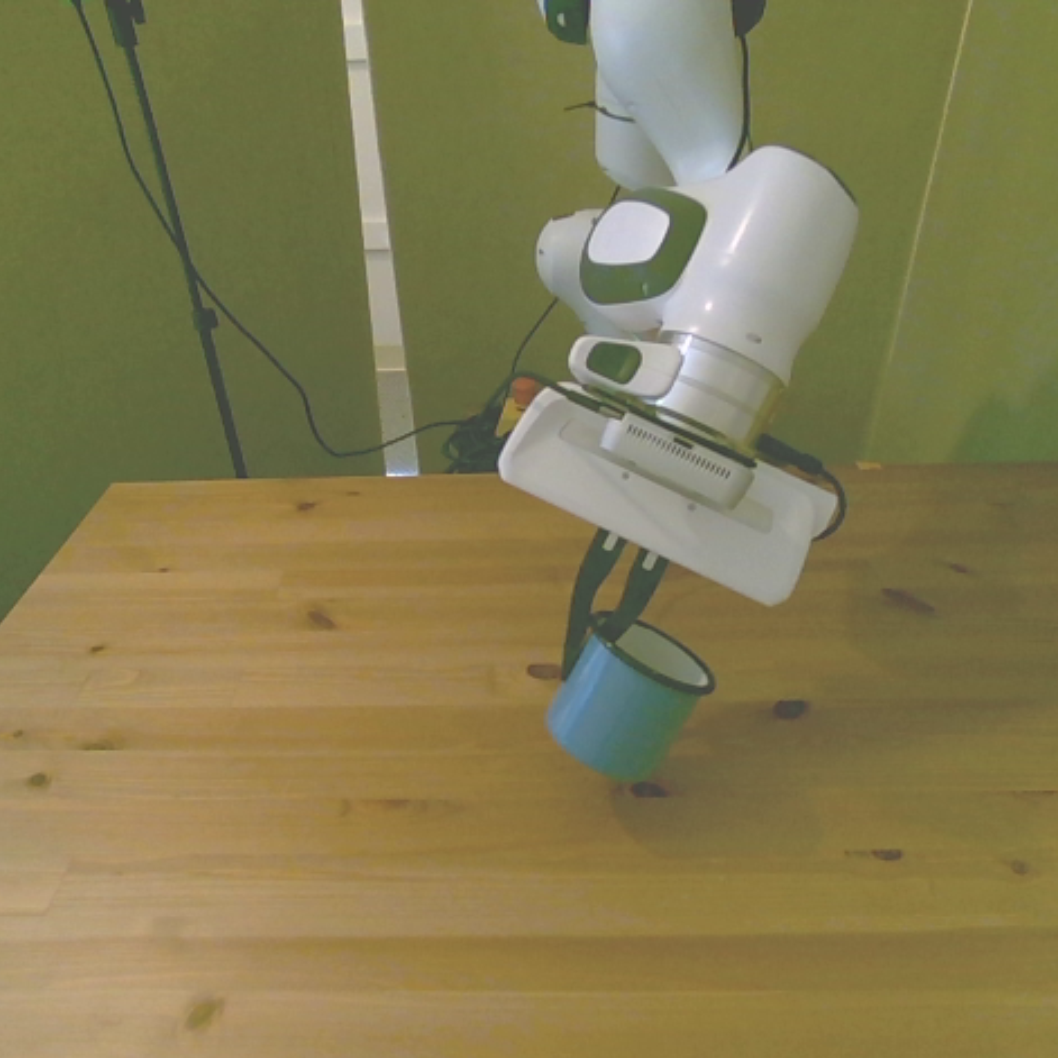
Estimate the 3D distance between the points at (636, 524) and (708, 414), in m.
0.080
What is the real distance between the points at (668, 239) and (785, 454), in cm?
15.0
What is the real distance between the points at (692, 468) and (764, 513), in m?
0.051
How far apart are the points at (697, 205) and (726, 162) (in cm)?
17.5
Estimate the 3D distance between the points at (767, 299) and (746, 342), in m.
0.027
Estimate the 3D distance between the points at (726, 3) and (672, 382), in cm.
34.1
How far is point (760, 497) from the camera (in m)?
0.535
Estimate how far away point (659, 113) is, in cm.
68.9
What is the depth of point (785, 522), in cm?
53.2
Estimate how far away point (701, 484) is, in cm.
54.2
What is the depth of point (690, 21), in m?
0.640
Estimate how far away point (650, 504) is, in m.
0.545
